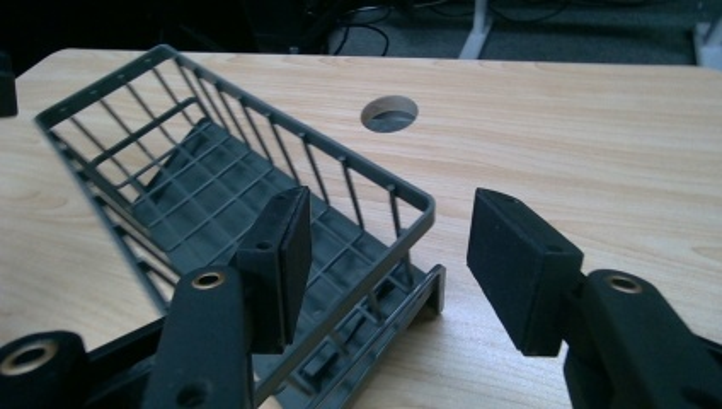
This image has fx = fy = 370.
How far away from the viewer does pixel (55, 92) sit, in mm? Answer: 465
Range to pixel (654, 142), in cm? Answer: 25.0
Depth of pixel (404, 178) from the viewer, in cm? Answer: 27.2
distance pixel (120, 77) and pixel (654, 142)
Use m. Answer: 0.358
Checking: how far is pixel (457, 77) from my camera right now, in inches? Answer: 13.1
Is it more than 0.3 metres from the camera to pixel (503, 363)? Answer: No
